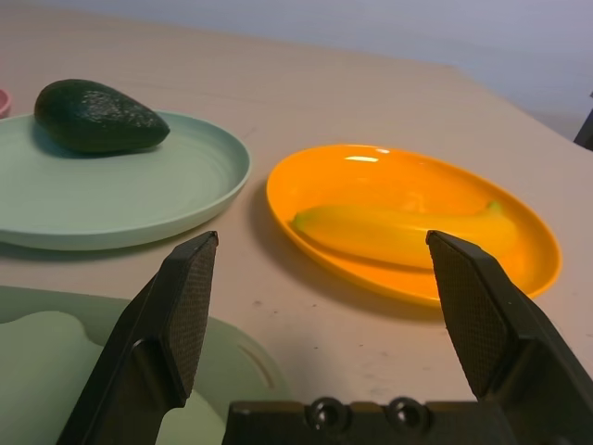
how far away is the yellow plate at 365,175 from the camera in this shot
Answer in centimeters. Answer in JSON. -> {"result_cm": 29.8}
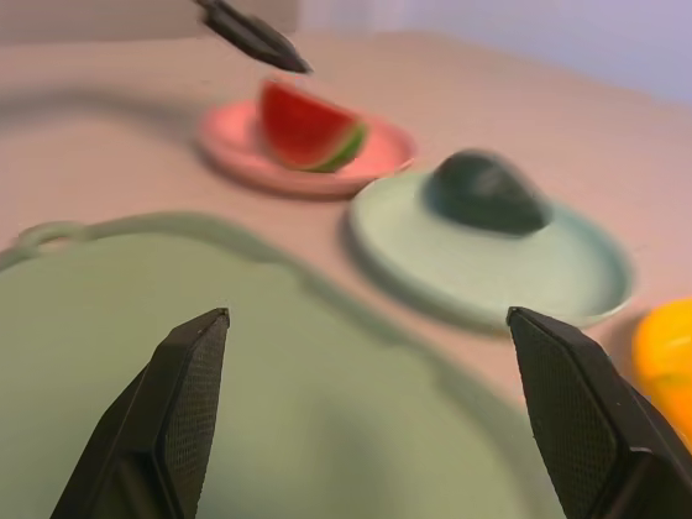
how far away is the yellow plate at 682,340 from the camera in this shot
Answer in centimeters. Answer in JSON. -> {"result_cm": 28.0}
